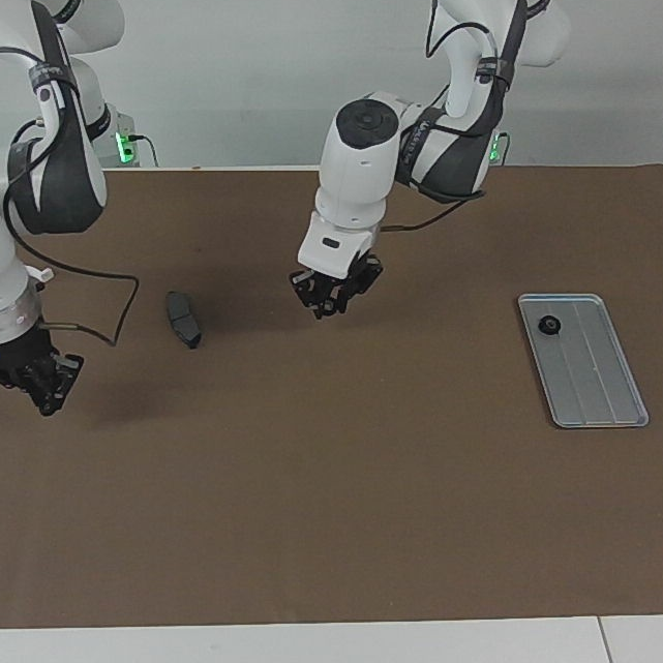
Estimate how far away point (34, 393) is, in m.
0.766
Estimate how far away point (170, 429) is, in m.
0.925
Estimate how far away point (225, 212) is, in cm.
118.0
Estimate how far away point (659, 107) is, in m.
1.946
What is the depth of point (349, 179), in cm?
72.0
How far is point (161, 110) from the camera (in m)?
1.884
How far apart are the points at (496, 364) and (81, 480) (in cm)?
64.5
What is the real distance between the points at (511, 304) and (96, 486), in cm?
71.0
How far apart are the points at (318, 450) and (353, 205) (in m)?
0.365
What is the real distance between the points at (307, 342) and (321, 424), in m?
0.140
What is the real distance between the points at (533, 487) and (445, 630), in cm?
23.2
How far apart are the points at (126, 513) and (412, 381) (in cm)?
45.9
